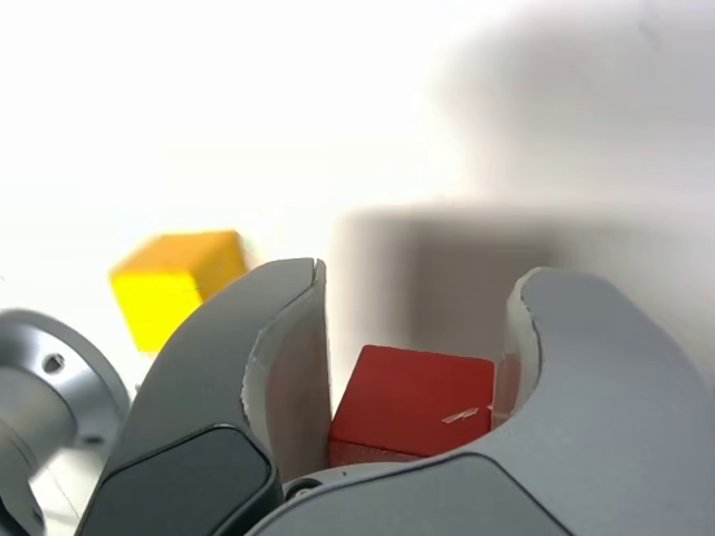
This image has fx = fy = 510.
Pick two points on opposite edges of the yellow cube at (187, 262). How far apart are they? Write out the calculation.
True size: about 5.5 cm
Edge pixels: (125, 319), (223, 231)
Size in the image = sqrt((223 - 125)^2 + (319 - 231)^2) = 132 px
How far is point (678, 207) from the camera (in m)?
0.166
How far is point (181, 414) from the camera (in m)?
0.077
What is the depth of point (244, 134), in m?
0.195
